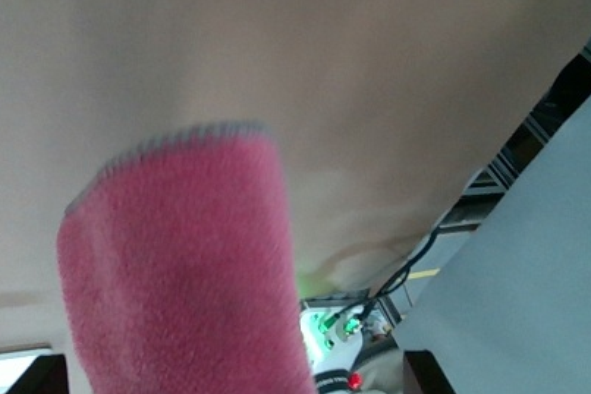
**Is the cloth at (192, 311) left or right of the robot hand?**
left

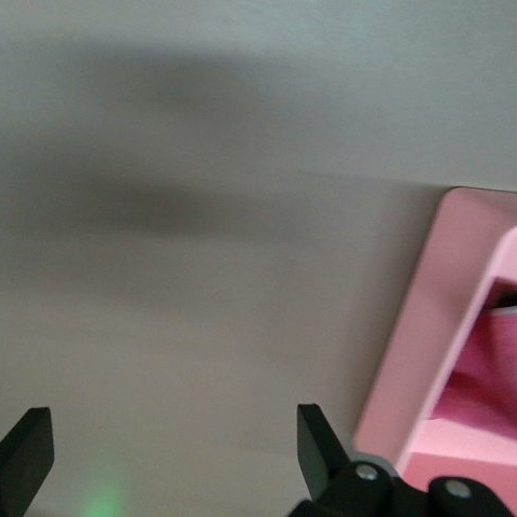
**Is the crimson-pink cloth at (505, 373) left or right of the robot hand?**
right

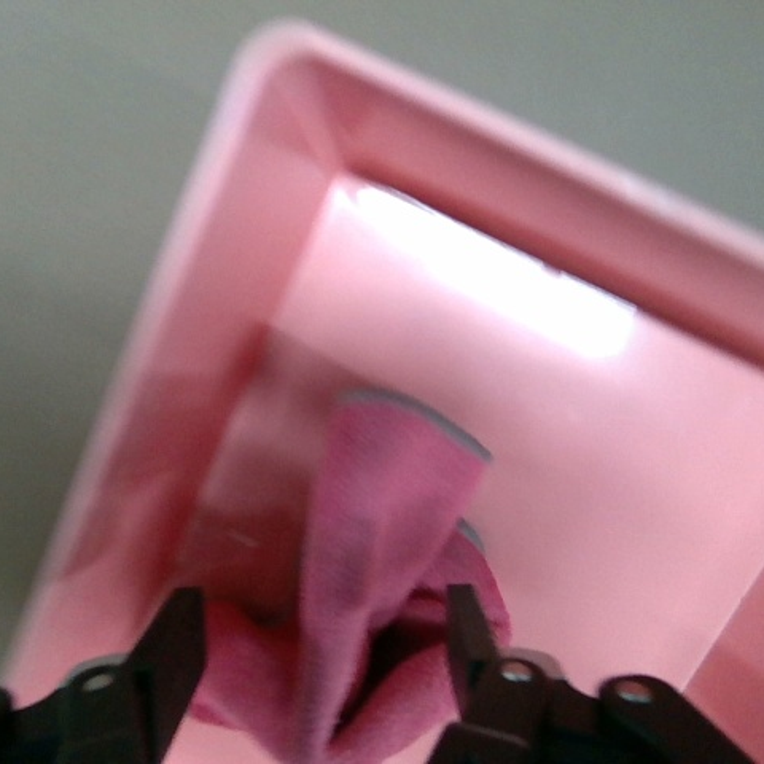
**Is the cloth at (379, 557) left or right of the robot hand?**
right

